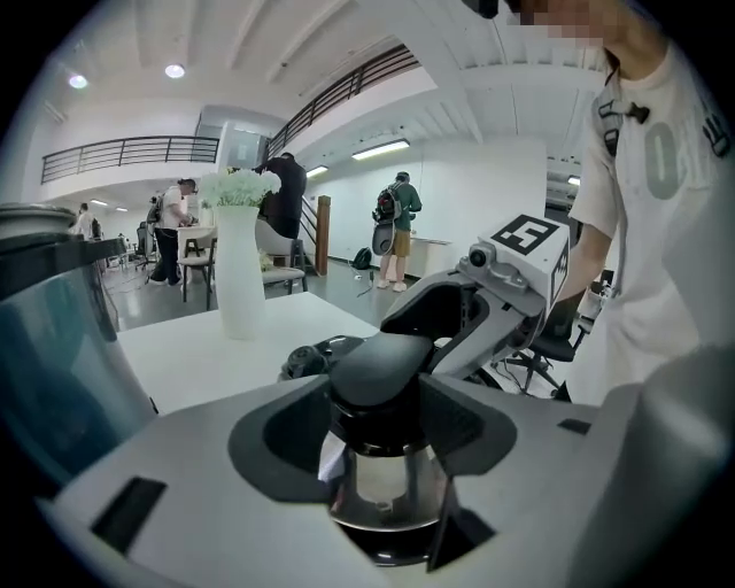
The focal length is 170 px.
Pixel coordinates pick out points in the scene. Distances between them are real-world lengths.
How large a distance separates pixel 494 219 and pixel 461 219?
480 mm

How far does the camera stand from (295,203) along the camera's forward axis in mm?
1673

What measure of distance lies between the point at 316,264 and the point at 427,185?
88.34 inches

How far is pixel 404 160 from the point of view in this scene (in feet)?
8.65

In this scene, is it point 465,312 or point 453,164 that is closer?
point 465,312

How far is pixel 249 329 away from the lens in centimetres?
28.3

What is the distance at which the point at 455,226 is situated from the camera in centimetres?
238.4

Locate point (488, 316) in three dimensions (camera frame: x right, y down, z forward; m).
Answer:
(0.090, 0.018, 0.118)

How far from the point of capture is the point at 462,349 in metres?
0.11

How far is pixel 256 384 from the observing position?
20.2 centimetres

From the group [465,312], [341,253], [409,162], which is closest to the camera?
[465,312]

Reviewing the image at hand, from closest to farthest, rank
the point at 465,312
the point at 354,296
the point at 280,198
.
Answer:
the point at 465,312
the point at 280,198
the point at 354,296

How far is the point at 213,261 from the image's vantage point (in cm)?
117.5

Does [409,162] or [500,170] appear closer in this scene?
[500,170]

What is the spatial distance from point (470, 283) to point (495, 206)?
106.40 inches

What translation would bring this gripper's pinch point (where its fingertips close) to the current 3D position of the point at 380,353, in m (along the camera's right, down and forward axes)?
(-0.001, -0.009, 0.012)

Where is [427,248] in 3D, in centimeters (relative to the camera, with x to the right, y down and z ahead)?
(88.6, -69.7, 261.8)

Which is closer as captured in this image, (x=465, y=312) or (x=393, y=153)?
(x=465, y=312)

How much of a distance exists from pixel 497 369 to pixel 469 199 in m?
2.26

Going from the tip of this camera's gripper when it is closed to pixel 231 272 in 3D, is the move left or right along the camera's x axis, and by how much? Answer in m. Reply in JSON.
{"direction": "left", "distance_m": 0.243}

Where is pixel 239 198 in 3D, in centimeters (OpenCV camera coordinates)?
(-20.3, -14.6, 21.0)

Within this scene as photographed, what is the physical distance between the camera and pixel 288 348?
0.952ft

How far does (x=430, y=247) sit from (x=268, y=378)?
2.58 m

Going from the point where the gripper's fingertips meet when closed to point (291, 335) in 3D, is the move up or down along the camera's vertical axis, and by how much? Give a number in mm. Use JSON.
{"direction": "down", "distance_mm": 34}

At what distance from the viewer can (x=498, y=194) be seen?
1894 mm

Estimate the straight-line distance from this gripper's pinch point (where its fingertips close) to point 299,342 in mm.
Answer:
253

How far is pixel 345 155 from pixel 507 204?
331.2 cm
